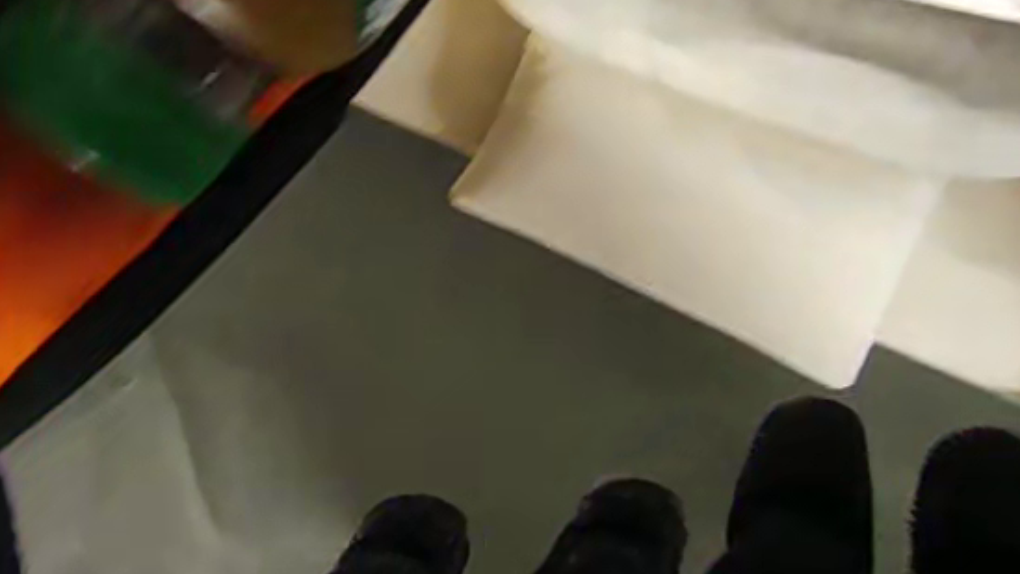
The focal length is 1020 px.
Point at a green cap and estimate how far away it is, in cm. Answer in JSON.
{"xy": [90, 97], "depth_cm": 14.2}
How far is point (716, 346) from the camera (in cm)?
66.8
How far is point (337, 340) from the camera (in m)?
0.735
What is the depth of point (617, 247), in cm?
70.8
